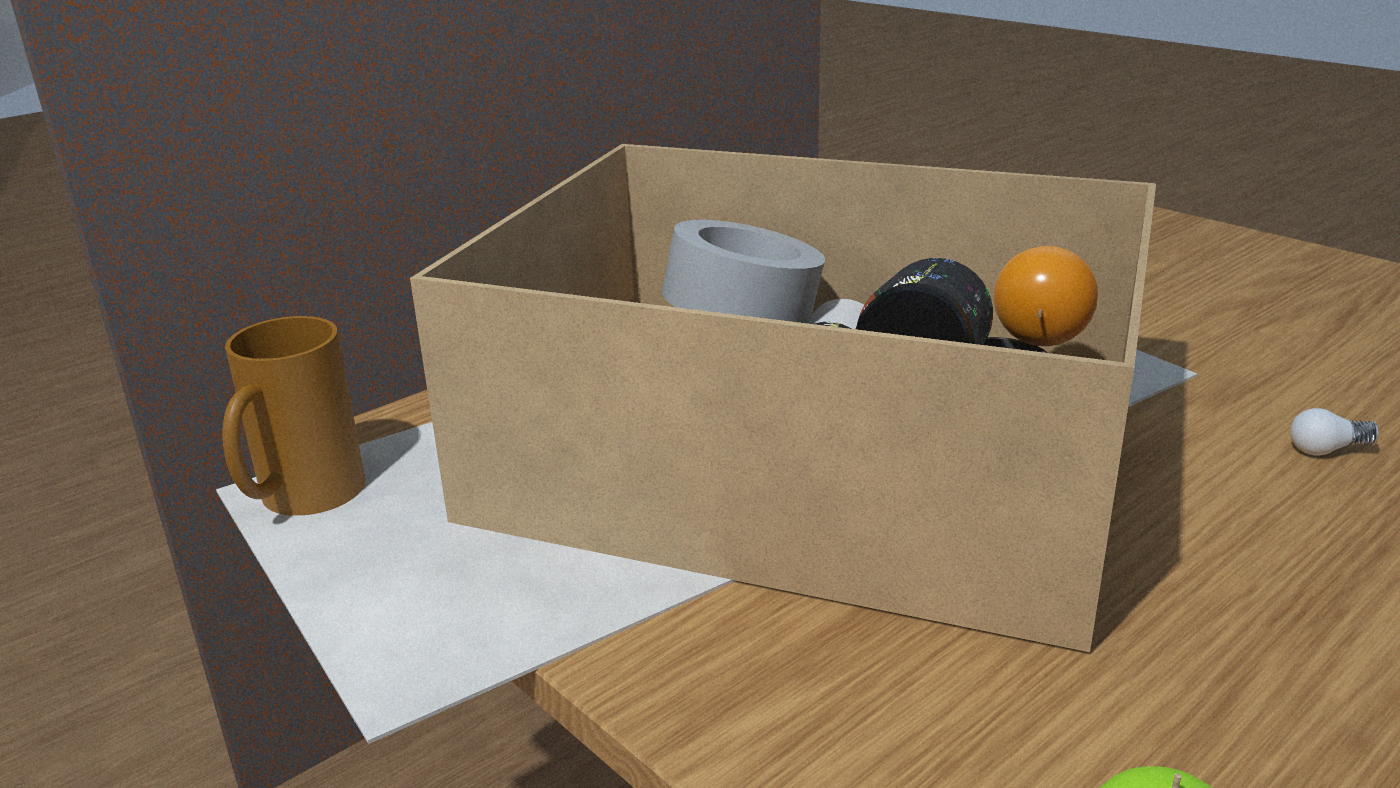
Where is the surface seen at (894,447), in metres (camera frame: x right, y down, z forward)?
(0.102, 0.028, 0.614)

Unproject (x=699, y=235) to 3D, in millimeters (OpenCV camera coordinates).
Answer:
(0, -116, 852)

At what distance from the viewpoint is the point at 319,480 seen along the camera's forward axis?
0.764 m

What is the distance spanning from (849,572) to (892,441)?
9.1cm

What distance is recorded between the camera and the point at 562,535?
72.8 centimetres

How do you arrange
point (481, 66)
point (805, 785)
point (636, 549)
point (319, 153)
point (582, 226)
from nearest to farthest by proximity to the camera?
1. point (805, 785)
2. point (636, 549)
3. point (582, 226)
4. point (319, 153)
5. point (481, 66)

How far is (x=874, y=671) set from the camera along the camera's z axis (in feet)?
2.041

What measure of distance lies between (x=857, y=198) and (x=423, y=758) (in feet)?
2.984

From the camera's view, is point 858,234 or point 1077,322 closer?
point 1077,322

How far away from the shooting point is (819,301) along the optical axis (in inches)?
36.30

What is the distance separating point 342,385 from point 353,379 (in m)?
0.521

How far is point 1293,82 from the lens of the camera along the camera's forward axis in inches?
169.96

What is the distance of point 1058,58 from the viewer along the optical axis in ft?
15.793

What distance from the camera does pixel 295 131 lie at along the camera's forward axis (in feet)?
3.710

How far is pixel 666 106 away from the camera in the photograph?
143.3cm

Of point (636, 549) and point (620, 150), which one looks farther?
point (620, 150)

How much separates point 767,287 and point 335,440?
1.000ft
